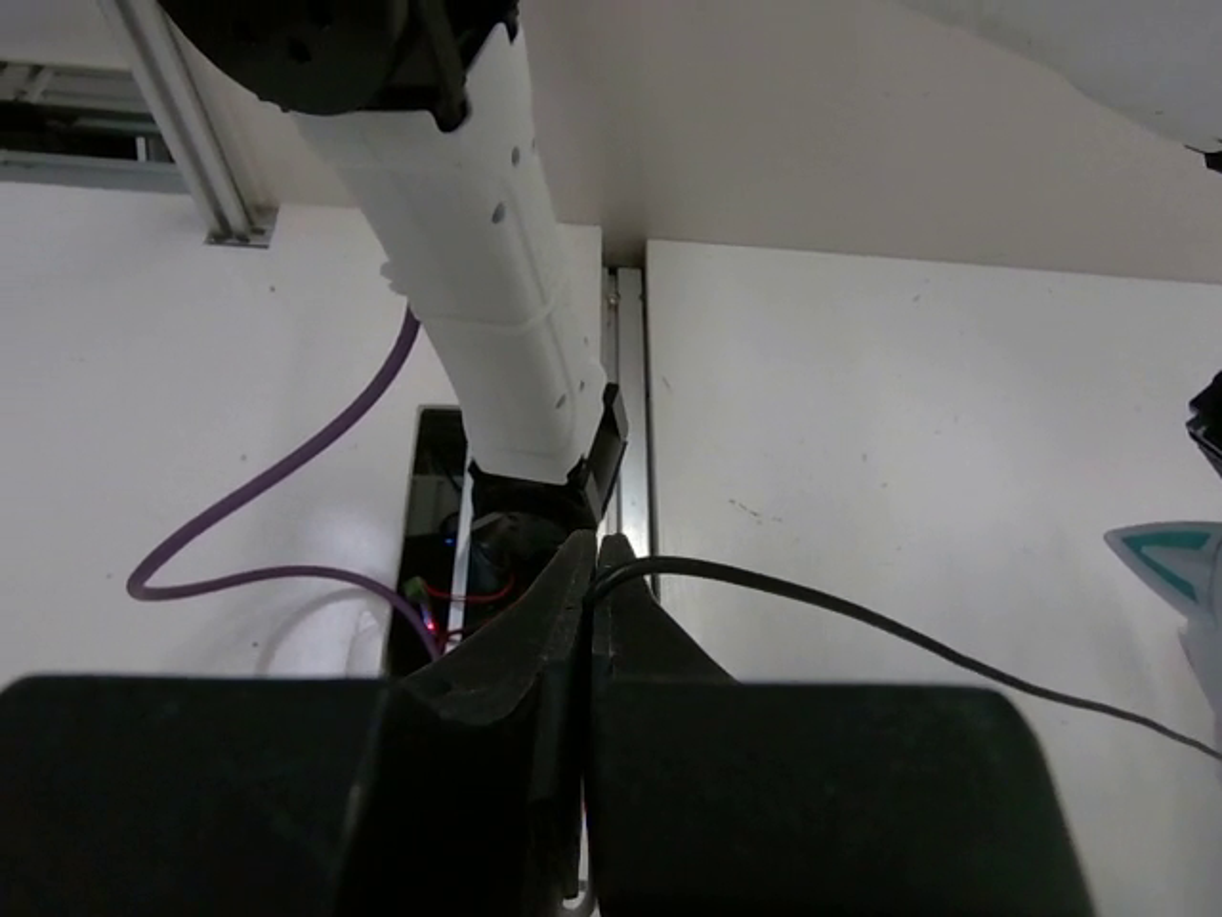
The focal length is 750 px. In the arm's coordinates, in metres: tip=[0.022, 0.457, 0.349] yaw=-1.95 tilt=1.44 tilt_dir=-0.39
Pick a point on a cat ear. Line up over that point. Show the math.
Cat ear: pixel (1173, 554)
Going straight down, the gripper lands at: (560, 798)
Error right in the picture ≈ 0.247 m
Error up in the picture ≈ 0.071 m
Picture right, in the arm's axes = (cos(yaw), sin(yaw)) = (cos(-1.95), sin(-1.95)) = (-0.370, -0.929)
Picture up, in the arm's axes = (-sin(yaw), cos(yaw)) = (0.929, -0.370)
Move = error right · picture right + error up · picture up = 0.247 · (-0.370, -0.929) + 0.071 · (0.929, -0.370) = (-0.025, -0.256) m
New position = tip + move = (0.022, 0.457) + (-0.025, -0.256) = (-0.003, 0.201) m
Length of the move = √((-0.025)² + (-0.256)²) = 0.257 m
Lined up already (within 0.02 m)? 0.257 ≥ 0.02, so no
